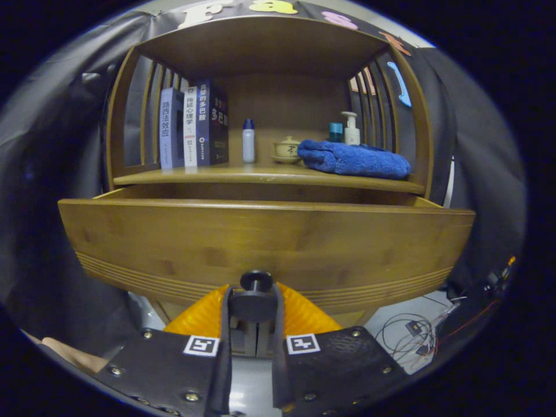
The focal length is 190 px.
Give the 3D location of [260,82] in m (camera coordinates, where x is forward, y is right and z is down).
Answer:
(0.481, -0.040, -0.468)

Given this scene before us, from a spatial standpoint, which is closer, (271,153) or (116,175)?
(116,175)

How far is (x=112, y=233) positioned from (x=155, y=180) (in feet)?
0.421

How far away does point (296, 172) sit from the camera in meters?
0.266

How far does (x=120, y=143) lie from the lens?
0.763 feet

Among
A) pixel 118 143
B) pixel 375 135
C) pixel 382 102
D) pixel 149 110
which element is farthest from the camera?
pixel 375 135

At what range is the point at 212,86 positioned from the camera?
35.7 centimetres

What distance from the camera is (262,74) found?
18.47 inches

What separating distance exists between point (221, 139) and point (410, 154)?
701 millimetres

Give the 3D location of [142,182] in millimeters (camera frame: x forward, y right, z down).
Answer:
(237, -208, -50)

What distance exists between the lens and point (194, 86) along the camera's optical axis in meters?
0.339

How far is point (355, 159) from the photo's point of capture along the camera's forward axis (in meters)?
0.256

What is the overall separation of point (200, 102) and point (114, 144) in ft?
0.769

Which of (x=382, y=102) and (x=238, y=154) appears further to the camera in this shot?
(x=238, y=154)

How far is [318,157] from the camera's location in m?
0.290

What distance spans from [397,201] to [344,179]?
117 mm

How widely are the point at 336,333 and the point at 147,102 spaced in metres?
0.503

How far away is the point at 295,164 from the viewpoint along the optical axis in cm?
43.0

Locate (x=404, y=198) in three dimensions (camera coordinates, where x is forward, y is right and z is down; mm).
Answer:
(257, 205, -20)

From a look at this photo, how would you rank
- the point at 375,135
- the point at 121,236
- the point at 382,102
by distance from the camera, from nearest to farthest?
the point at 121,236
the point at 382,102
the point at 375,135

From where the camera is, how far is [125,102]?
0.212 meters

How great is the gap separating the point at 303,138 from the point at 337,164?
0.332m

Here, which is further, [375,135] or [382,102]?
[375,135]
